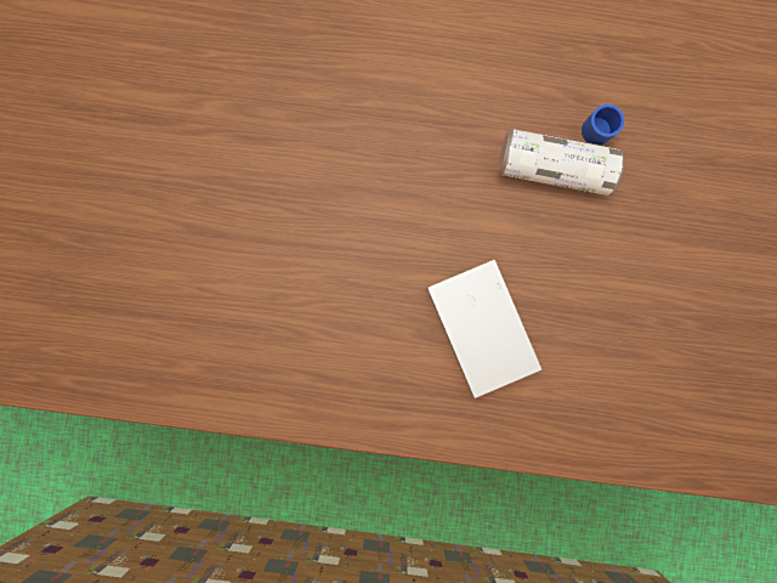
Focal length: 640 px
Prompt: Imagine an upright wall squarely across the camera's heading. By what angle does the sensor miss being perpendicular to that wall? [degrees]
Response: 3

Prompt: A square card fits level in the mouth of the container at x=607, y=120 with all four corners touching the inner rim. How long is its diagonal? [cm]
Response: 3.1

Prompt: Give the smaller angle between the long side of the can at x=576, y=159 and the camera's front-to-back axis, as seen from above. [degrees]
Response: 76

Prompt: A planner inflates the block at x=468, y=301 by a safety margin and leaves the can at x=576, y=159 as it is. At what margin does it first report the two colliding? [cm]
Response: 9.8

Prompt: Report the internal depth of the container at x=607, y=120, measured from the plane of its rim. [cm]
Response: 3.8

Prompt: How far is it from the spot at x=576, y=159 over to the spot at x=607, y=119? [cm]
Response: 9.1

